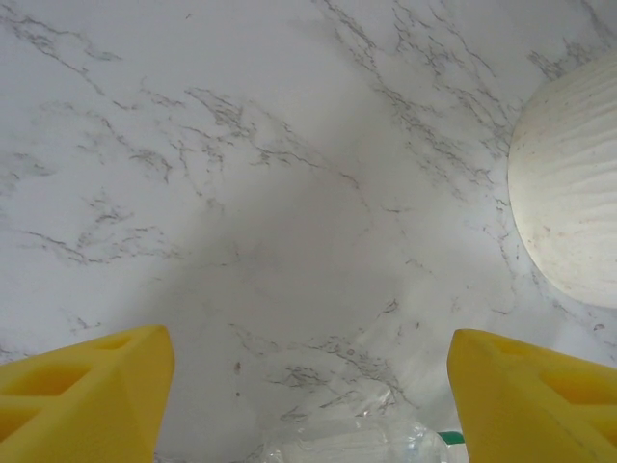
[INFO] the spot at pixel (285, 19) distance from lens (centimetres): 26.8
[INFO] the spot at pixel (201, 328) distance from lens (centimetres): 23.1
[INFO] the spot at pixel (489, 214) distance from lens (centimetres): 31.5
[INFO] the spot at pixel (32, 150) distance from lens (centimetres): 20.9
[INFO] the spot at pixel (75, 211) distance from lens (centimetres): 21.3
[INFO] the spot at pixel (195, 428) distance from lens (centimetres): 22.4
